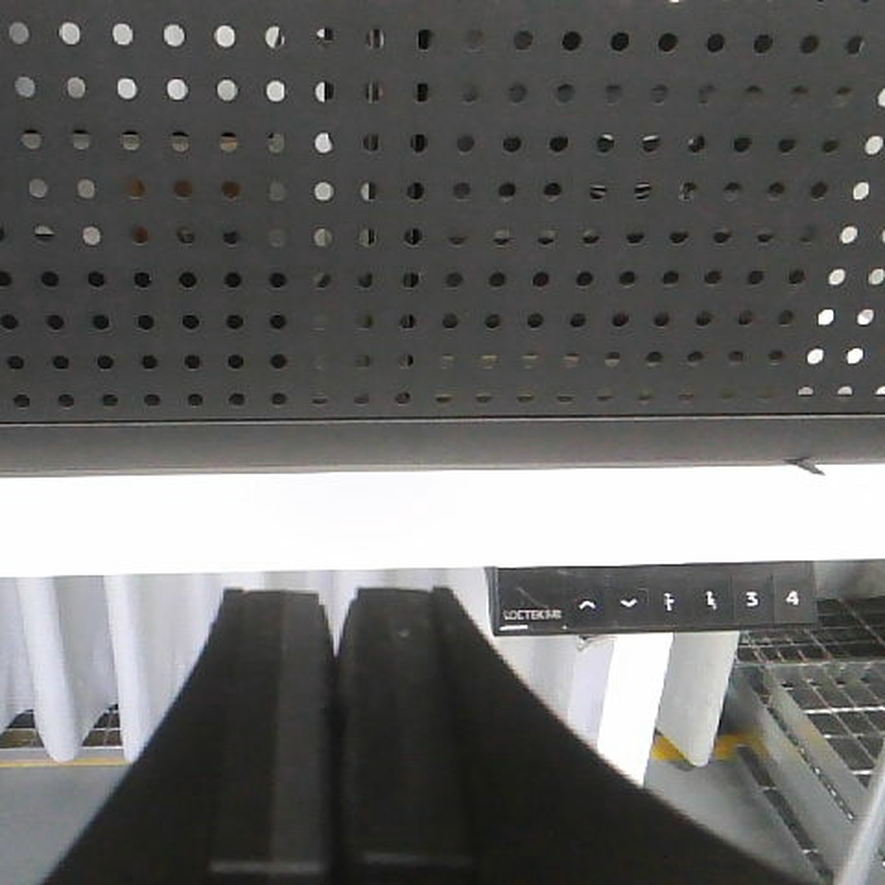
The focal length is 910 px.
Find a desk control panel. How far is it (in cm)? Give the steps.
Position in the image: (651, 600)
Endpoints: (489, 602), (818, 596)
Size in the image = √((818 - 489)² + (602 - 596)²) = 329 px
True size ≈ 13.7 cm
Distance = focal length · true size / size in the image = 910 · 13.7 / 329 = 37.9 cm
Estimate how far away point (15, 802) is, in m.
1.26
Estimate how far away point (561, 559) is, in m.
0.36
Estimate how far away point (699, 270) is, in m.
0.34
